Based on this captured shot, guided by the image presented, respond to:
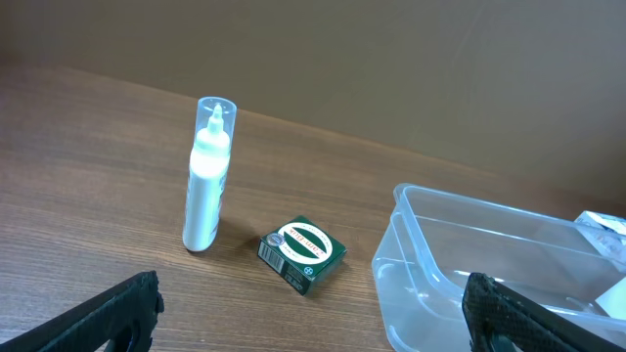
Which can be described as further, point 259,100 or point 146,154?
point 259,100

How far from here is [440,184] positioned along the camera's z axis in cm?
56.4

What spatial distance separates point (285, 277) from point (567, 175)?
2.371 feet

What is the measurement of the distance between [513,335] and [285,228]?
0.258 metres

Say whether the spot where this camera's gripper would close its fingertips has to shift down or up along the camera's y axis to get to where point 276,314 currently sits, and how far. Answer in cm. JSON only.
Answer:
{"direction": "down", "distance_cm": 8.2}

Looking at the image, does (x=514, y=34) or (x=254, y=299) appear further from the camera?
(x=514, y=34)

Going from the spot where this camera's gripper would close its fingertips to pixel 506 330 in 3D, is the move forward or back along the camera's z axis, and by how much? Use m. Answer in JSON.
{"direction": "back", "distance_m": 0.020}

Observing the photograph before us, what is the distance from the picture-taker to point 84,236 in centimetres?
27.7

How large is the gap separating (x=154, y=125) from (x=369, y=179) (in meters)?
0.334

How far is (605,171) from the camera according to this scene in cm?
69.7

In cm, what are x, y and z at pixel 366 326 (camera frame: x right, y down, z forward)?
(4.7, 13.3, 28.1)

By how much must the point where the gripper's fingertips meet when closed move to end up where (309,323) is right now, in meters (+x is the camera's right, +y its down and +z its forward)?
(-0.003, 0.091, 0.173)

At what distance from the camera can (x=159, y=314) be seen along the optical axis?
0.239m

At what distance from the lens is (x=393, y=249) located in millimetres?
306

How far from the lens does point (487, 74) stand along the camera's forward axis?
22.53 inches

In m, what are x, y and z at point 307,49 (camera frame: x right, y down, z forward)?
(-0.010, -0.217, 0.540)

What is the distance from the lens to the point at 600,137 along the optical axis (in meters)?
0.649

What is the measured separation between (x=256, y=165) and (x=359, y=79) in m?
0.258

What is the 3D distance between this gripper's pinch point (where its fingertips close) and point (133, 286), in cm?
4.8

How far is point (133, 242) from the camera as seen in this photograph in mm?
286

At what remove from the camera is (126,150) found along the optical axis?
0.396 meters

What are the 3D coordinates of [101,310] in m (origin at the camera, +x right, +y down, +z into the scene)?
(-0.048, 0.030, 0.070)

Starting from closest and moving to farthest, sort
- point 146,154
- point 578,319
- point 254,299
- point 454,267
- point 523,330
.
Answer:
point 523,330
point 578,319
point 254,299
point 454,267
point 146,154

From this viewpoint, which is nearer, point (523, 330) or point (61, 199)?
point (523, 330)

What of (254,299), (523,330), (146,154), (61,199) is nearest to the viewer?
(523,330)

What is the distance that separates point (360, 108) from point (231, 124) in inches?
15.09

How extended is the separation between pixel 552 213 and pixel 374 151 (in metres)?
0.356
